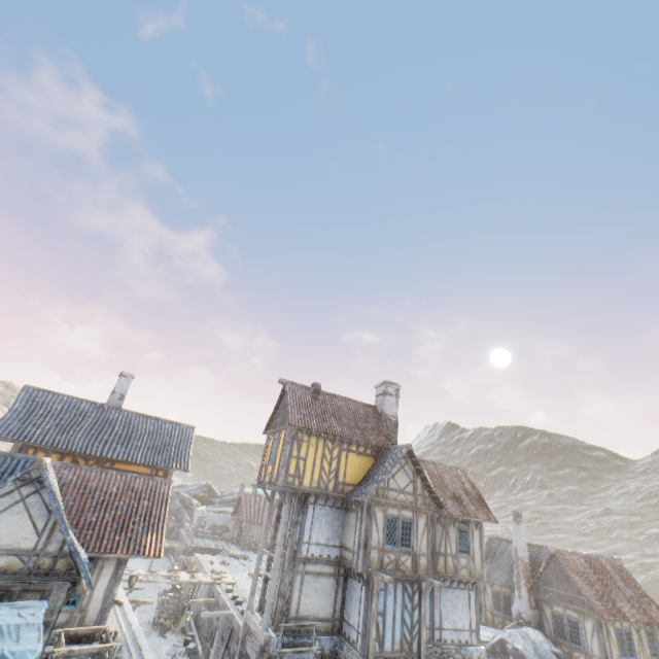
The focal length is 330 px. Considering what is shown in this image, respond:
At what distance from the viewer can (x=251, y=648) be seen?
1572 cm

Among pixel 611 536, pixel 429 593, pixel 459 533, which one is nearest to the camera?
pixel 429 593

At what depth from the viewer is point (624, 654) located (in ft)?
63.3

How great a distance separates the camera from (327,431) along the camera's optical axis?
18422 mm

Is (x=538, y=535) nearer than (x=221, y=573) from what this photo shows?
No

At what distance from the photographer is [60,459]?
1789cm

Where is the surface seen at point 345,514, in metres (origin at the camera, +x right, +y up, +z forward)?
(0.88, -10.15, 18.09)

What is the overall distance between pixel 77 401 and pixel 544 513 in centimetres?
9626

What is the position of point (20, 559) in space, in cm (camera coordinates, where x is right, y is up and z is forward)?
(-863, -642, 920)

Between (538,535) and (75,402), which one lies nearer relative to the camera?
(75,402)

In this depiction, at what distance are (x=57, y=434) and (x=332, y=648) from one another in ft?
59.0

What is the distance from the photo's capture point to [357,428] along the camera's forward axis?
2017 cm

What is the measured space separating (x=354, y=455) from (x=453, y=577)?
8205 mm

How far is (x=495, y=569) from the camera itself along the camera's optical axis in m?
26.5

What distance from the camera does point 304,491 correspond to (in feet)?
57.4

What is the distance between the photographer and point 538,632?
67.5 ft

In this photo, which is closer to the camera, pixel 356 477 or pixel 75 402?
pixel 356 477

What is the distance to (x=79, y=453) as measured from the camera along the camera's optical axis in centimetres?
1808

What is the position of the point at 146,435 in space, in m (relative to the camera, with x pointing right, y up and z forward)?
(-11.93, -6.89, 21.50)

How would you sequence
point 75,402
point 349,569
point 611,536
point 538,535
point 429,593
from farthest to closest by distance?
1. point 538,535
2. point 611,536
3. point 75,402
4. point 429,593
5. point 349,569

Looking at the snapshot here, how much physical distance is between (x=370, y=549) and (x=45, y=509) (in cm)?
1304

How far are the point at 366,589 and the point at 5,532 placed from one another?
13898 mm

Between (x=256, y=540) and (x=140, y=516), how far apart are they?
102 feet
